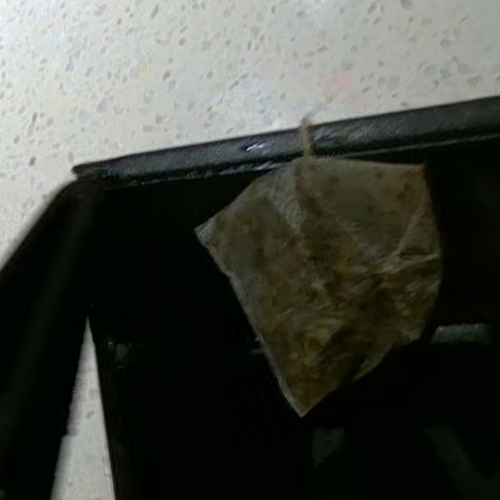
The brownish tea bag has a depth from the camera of 11.2 cm.
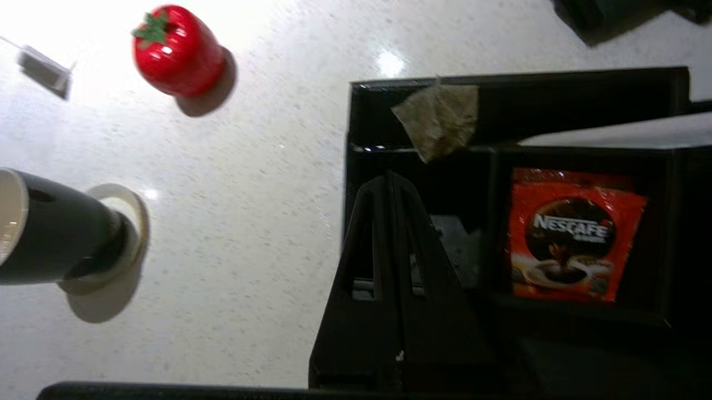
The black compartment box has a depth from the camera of 18.3 cm.
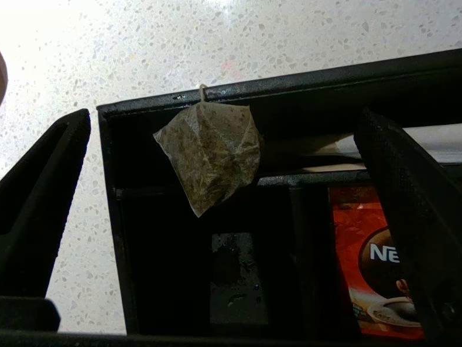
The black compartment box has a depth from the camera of 13.1 cm.
